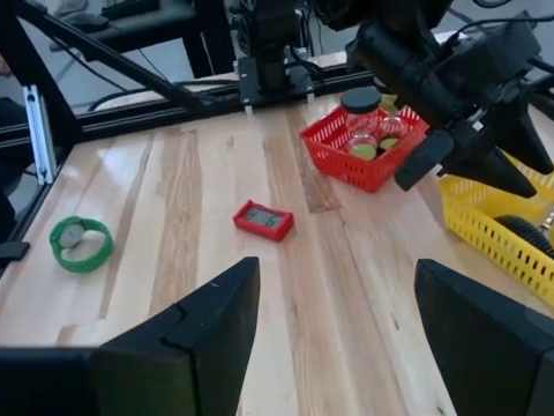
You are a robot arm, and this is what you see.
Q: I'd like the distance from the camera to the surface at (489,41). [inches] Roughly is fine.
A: It's 10in away.
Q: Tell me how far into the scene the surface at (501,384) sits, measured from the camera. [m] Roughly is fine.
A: Around 0.06m.
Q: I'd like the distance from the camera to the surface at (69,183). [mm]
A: I'd say 577mm.
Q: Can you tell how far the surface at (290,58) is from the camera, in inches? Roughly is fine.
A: 27in or so.
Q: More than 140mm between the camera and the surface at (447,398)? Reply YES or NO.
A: YES
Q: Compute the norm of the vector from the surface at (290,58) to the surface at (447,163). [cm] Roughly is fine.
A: I get 46cm.
